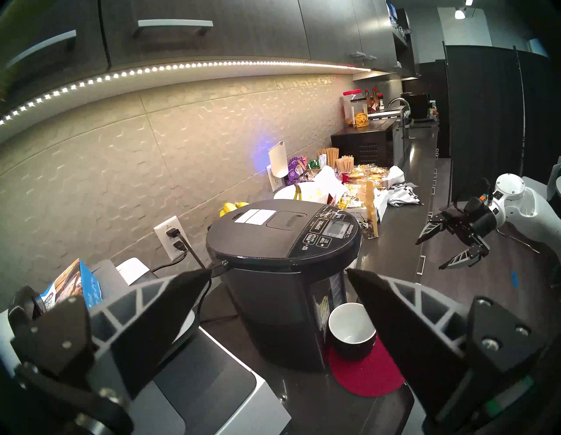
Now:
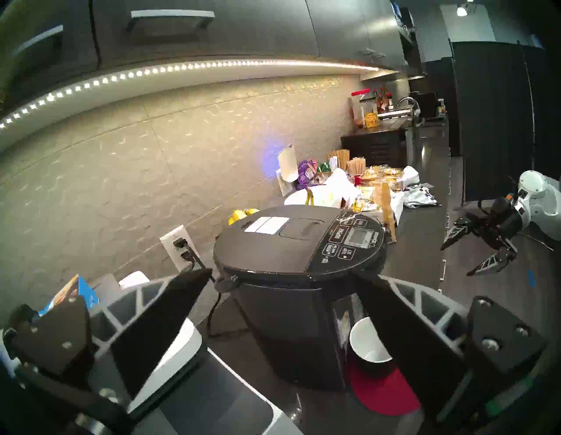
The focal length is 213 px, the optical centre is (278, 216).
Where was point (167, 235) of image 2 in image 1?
[160, 225]
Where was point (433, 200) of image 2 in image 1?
[416, 199]
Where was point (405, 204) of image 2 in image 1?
[389, 202]
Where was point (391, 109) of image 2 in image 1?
[382, 109]
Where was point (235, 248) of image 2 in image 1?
[225, 237]
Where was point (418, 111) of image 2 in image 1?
[408, 112]
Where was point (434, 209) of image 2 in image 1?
[416, 208]
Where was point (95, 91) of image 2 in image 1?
[98, 86]
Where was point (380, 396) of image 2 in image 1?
[357, 377]
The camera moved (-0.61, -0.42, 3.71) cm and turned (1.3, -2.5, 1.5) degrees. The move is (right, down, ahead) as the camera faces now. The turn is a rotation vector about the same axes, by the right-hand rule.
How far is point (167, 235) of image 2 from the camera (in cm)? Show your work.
Match in image 1: (160, 225)
Lens distortion: small
Without the rotation = (160, 225) rotated by (-1.3, 2.5, -1.5) degrees = (172, 232)
Disparity in x = 172 − 167 = 5 px, too small to triangulate
Estimated depth ≈ 56.4 cm
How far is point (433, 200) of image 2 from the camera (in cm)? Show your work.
Match in image 1: (416, 199)
Lens distortion: too large to triangulate
Estimated depth ≈ 85.6 cm
